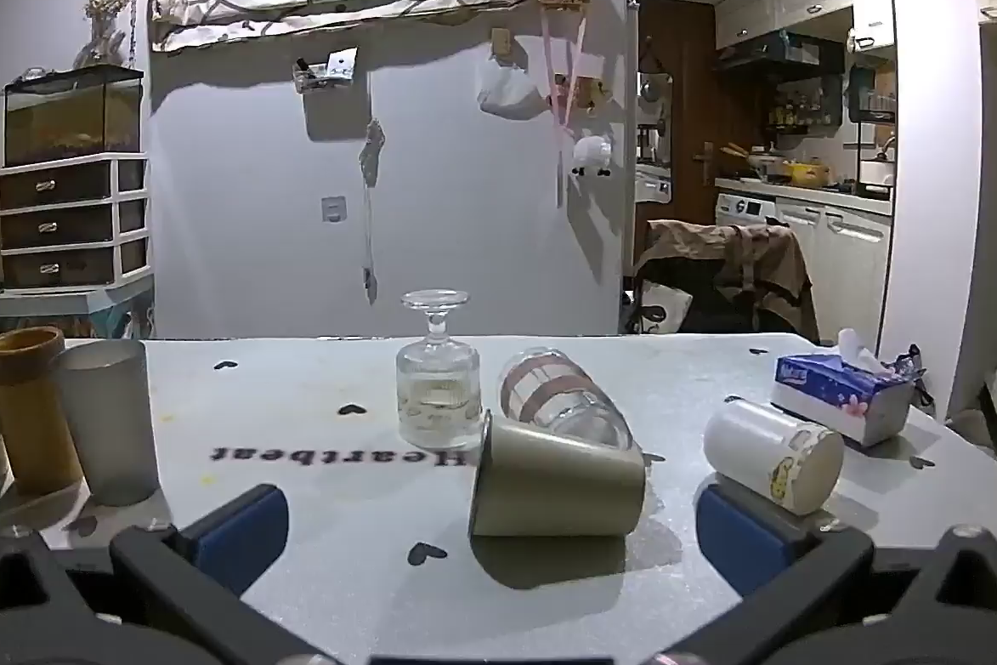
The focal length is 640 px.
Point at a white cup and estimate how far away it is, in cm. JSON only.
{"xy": [783, 457], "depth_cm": 39.4}
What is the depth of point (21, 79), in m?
1.038
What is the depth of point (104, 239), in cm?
113.2
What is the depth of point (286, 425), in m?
0.558
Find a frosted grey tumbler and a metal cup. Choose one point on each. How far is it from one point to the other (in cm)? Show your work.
Frosted grey tumbler: pixel (99, 377), depth ~ 37.2 cm
Metal cup: pixel (537, 485), depth ~ 36.1 cm
Difference in the image plane ~ 30.2 cm
Depth difference = 37.2 - 36.1 = 1.1 cm
Straight-line distance = sqrt(difference in the image plane**2 + depth difference**2) = sqrt(30.2**2 + 1.1**2) = 30.2 cm
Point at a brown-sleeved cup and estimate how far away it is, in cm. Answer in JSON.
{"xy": [37, 434], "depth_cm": 39.1}
